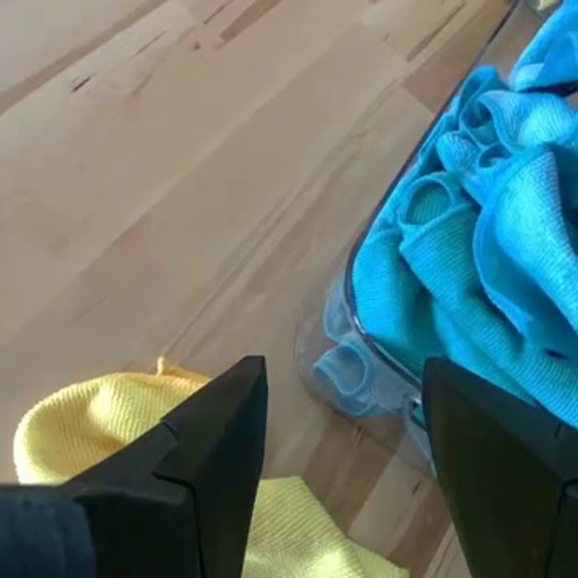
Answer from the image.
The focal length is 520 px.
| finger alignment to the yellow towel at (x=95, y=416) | left by 10.0 centimetres, down by 7.0 centimetres |
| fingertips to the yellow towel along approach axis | 9.4 centimetres |
